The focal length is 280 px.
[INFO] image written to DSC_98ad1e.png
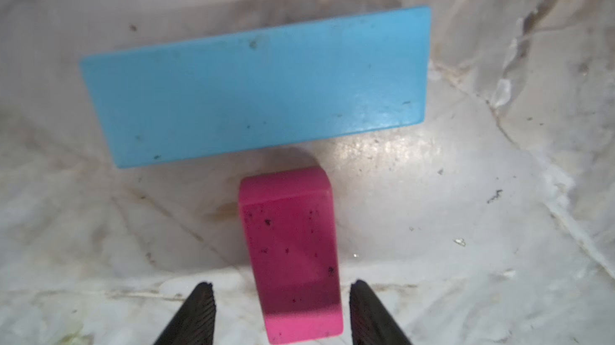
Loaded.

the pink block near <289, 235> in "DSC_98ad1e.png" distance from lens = 8.7 centimetres.
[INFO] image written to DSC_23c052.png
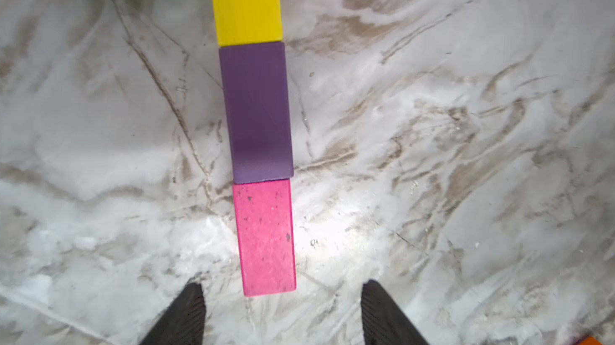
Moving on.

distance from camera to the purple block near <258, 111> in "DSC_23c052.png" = 13.1 centimetres.
